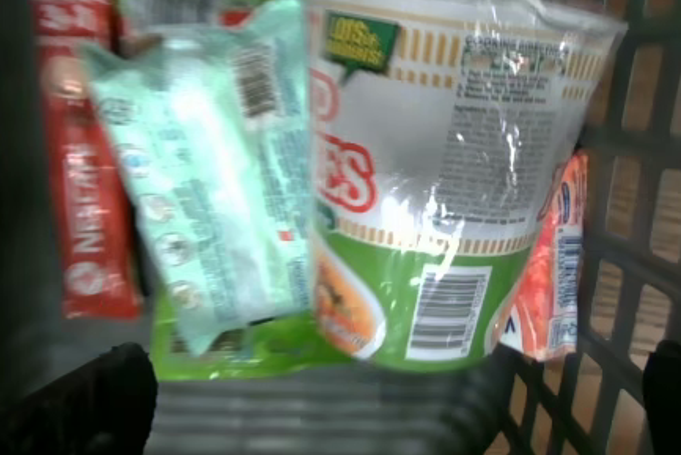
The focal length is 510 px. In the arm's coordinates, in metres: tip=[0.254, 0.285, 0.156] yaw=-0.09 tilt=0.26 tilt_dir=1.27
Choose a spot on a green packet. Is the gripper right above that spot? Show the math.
Green packet: at (277, 347)
Where the gripper would land: (389, 278)
Offset right in the image ≈ -0.044 m
Offset up in the image ≈ -0.055 m
Image right, in the arm's axes = (cos(yaw), sin(yaw)) = (cos(-0.09), sin(-0.09)) = (0.996, -0.090)
Image up, in the arm's axes = (-sin(yaw), cos(yaw)) = (0.090, 0.996)
Move = offset right · image right + offset up · image up = -0.044 · (0.996, -0.090) + (-0.055) · (0.090, 0.996) = (-0.049, -0.051) m
Target = tip + move = (0.254, 0.285) + (-0.049, -0.051) = (0.205, 0.234) m
Length of the move = √((-0.049)² + (-0.051)²) = 0.071 m
Lined up (within 0.02 m)? 0.071 ≥ 0.02, so no
